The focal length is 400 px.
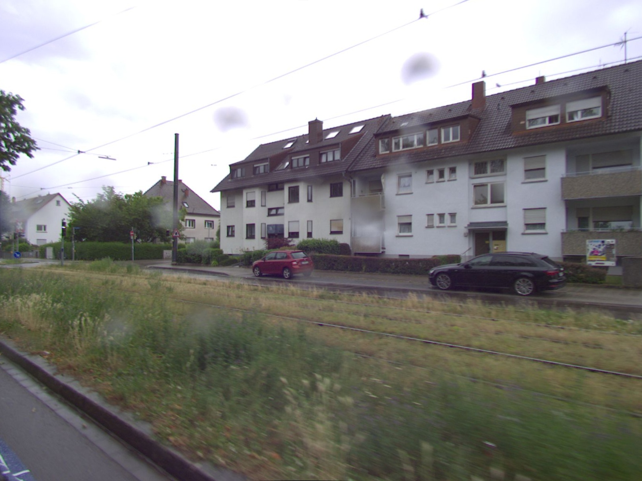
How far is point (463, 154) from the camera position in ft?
78.3

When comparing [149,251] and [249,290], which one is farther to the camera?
[149,251]

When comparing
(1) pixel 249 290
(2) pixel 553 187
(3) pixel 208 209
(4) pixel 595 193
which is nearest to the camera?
(1) pixel 249 290

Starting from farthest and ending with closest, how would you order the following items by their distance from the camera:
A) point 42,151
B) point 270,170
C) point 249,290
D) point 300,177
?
point 270,170
point 300,177
point 249,290
point 42,151

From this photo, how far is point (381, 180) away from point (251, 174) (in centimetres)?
1403

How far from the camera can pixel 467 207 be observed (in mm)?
24239

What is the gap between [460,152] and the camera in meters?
24.2

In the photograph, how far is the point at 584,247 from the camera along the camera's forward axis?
66.1ft

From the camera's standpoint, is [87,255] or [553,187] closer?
[553,187]

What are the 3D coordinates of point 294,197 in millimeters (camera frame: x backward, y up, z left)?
(-34140, 3610, 2276)

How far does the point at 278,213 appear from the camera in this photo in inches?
1412

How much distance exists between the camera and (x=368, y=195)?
27.9 metres

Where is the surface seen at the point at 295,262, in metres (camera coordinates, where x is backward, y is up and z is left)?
(-20.84, -1.10, 1.36)

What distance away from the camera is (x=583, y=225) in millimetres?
22138

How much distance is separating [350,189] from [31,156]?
68.5ft

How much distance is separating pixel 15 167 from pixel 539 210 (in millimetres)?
23307

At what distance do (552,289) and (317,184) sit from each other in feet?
67.9

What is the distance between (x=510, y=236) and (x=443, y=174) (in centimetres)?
593

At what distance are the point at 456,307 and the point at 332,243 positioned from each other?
17359mm

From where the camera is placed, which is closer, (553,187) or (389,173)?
(553,187)

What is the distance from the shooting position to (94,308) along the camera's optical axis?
28.0ft

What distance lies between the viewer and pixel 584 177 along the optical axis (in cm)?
2013

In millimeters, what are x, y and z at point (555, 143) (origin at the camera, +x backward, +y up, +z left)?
(-20919, 4839, -11945)
